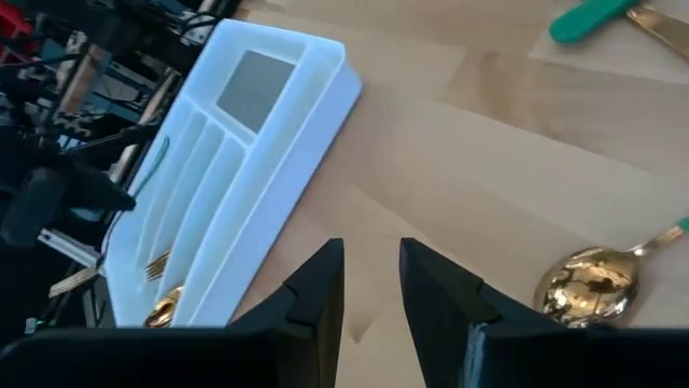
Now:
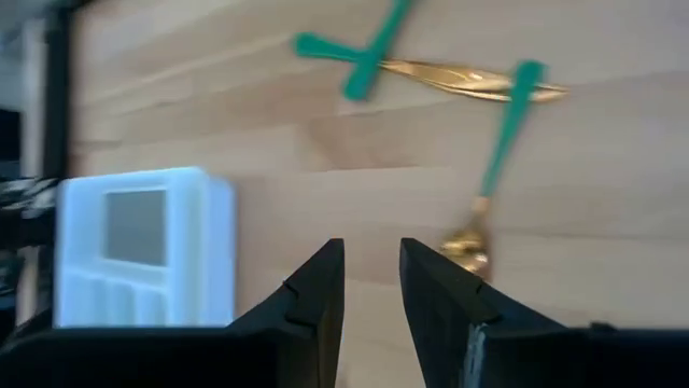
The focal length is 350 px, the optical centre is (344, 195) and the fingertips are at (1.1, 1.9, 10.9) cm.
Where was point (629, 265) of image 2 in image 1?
out of view
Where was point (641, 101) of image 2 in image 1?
out of view
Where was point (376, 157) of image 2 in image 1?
[544, 122]
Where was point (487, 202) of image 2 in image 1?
[676, 236]
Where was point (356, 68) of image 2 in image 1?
[584, 3]
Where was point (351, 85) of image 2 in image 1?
[563, 22]
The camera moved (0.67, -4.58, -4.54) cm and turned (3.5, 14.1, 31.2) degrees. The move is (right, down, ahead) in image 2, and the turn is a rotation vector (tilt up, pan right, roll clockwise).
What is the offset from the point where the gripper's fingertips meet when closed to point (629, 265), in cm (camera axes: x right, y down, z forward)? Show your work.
In image 1: out of view, so can't triangulate
Estimated depth: about 20.4 cm
Right of the camera: about 16.8 cm
Down from the camera: about 4.1 cm
From the fingertips = (right, down, depth) - fingertips = (16.8, 4.1, 20.4) - (1.1, 1.9, 10.9) = (15.7, 2.2, 9.5) cm
Between the fingers? no
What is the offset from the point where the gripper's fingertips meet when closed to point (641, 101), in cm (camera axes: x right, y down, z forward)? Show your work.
In image 1: out of view, so can't triangulate
Estimated depth: about 20.3 cm
Right of the camera: about 17.4 cm
Down from the camera: about -5.5 cm
From the fingertips = (right, down, depth) - fingertips = (17.4, -5.5, 20.3) - (1.1, 1.9, 10.9) = (16.3, -7.4, 9.4) cm
Between the fingers? no
